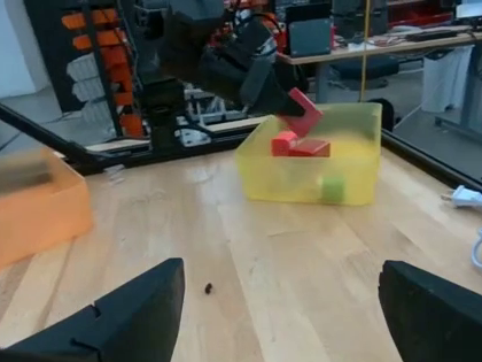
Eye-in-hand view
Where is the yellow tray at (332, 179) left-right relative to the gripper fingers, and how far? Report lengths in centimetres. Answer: right by 9.9 cm
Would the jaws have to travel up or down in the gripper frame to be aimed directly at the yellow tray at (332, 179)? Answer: down
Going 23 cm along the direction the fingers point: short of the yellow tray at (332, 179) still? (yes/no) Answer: yes
